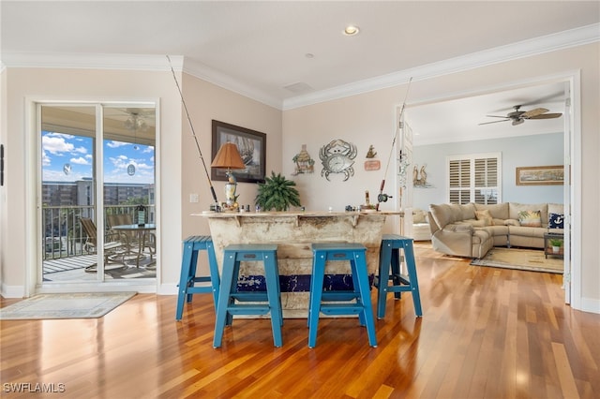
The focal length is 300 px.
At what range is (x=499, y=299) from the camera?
3.17m

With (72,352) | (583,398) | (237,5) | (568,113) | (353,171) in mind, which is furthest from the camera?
(353,171)

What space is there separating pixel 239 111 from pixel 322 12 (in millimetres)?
1972

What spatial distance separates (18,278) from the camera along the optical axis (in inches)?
129

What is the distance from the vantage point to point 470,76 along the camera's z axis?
3.38 meters

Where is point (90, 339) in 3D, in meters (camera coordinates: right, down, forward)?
(-1.60, 1.07, 2.27)

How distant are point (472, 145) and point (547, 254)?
3.38 m

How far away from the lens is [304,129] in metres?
4.70

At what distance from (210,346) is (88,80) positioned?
3175mm

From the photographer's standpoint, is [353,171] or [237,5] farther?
[353,171]

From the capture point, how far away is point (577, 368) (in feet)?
6.06

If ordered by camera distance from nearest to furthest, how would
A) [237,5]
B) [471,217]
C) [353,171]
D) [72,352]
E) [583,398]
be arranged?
[583,398]
[72,352]
[237,5]
[353,171]
[471,217]

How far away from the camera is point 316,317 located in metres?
2.14

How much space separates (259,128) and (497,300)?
145 inches

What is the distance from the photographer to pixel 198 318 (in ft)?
8.77

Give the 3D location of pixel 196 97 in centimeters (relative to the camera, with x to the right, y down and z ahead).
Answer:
(-125, -123, 359)

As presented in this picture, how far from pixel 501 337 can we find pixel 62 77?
16.2 ft

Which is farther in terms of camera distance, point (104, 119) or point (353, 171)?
point (353, 171)

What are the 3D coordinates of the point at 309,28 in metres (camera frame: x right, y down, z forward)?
(0.09, -1.59, 2.77)

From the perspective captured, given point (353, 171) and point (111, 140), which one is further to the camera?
point (353, 171)

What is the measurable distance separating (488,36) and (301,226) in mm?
2632

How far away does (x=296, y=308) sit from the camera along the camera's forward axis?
8.63 ft

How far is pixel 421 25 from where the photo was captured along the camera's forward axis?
2.73 m
